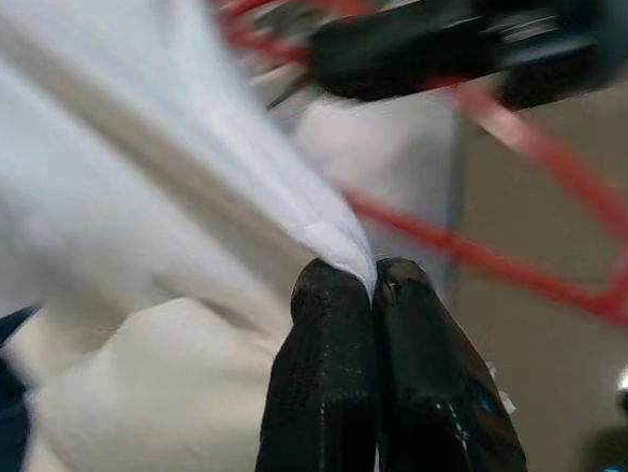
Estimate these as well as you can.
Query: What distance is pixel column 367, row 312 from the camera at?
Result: 7.3 cm.
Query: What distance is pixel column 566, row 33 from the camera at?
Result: 14.1 cm.
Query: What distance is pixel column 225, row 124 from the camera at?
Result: 9.7 cm.
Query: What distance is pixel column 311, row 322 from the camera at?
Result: 6.9 cm.
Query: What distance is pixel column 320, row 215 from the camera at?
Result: 8.9 cm.
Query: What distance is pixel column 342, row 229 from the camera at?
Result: 8.7 cm.
